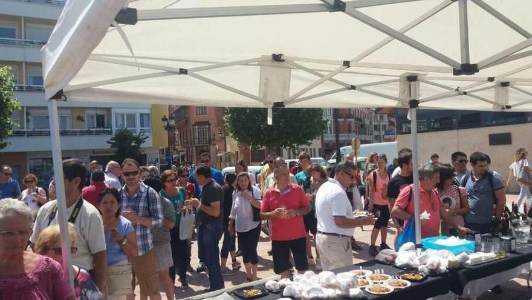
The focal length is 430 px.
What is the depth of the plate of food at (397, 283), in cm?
354.7
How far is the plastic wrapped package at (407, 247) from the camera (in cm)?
437.9
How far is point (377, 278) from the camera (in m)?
3.705
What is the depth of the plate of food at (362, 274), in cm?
382.0
